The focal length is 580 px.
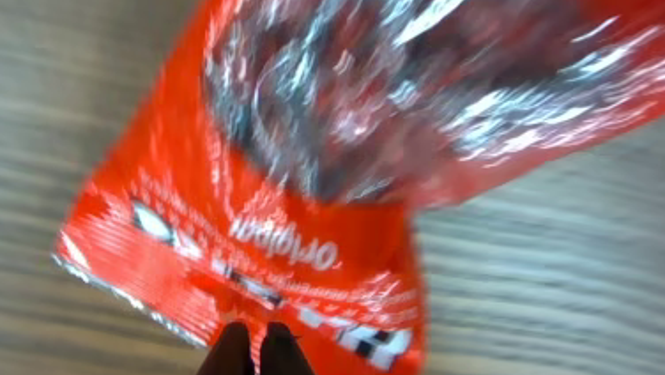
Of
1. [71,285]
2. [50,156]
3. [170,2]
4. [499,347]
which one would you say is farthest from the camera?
[499,347]

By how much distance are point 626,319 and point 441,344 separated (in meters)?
0.067

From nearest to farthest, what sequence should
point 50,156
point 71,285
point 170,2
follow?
1. point 170,2
2. point 50,156
3. point 71,285

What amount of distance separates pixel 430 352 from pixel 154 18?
16.1 cm

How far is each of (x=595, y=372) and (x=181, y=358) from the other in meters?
0.162

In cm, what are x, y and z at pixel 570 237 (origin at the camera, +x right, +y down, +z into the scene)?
(7.7, 1.6, 20.1)

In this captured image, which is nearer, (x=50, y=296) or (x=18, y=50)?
(x=18, y=50)

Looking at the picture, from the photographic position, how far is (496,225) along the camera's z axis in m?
0.195

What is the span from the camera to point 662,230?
0.203 metres

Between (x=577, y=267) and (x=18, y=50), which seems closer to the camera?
(x=18, y=50)

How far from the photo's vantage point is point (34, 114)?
15.5 cm

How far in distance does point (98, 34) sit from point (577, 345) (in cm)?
20.5

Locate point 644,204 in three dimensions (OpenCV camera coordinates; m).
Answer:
(0.097, 0.005, 0.195)

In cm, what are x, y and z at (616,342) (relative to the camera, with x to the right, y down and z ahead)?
(10.5, 5.7, 23.6)

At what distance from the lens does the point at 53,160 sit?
0.540 ft

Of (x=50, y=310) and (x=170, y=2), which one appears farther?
(x=50, y=310)

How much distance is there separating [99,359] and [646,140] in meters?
0.204

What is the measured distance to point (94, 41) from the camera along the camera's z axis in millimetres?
144

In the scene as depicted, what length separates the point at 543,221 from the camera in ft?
0.645

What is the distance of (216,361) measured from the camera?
0.254 ft

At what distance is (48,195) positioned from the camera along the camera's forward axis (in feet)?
0.565

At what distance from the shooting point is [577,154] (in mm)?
181

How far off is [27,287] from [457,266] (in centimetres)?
15.0
